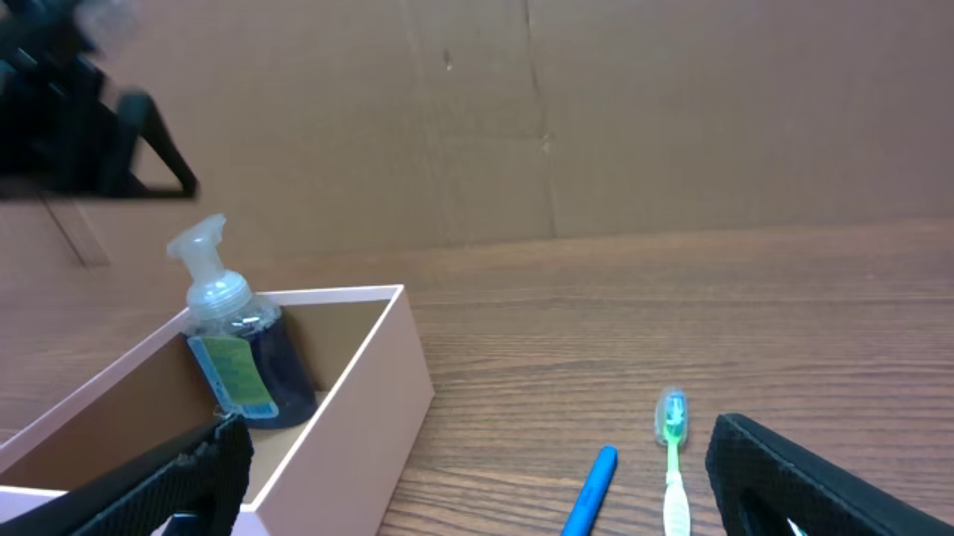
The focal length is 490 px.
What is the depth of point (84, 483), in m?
0.302
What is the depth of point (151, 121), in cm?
27.5
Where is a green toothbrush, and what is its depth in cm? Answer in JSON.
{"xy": [671, 408], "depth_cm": 31.2}
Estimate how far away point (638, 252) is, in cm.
55.6
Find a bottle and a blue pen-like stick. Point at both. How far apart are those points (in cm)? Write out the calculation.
Bottle: at (236, 335), depth ~ 35.1 cm
Blue pen-like stick: at (588, 505), depth ~ 26.9 cm
Gap in the image plane ~ 25.1 cm
Depth gap = 35.1 - 26.9 = 8.2 cm
Distance = sqrt(gap in the image plane**2 + depth gap**2) = sqrt(25.1**2 + 8.2**2) = 26.4 cm
